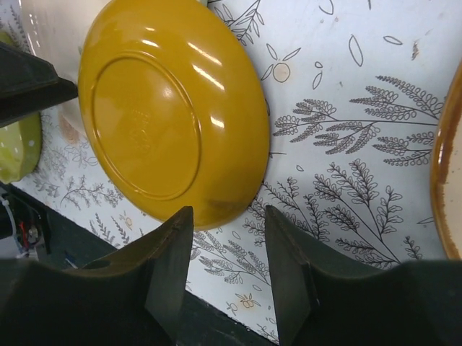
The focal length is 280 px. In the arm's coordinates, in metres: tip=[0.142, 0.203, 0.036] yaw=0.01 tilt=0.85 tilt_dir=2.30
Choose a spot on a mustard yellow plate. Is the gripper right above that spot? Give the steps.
Mustard yellow plate: pixel (174, 106)
Spot straight below the gripper: (241, 205)
Offset right in the image ≈ -0.029 m
Offset up in the image ≈ 0.054 m
Image right, in the arm's axes = (cos(yaw), sin(yaw)) = (cos(0.01), sin(0.01)) = (1.000, 0.010)
Image up, in the arm's axes = (-sin(yaw), cos(yaw)) = (-0.010, 1.000)
Move = offset right · image right + offset up · image up = -0.029 · (1.000, 0.010) + 0.054 · (-0.010, 1.000) = (-0.030, 0.054) m
Target = tip + move = (0.142, 0.203) + (-0.030, 0.054) = (0.112, 0.257) m
Length of the move = √((-0.030)² + 0.054²) = 0.062 m
Lined up (within 0.02 m)? 0.062 ≥ 0.02, so no
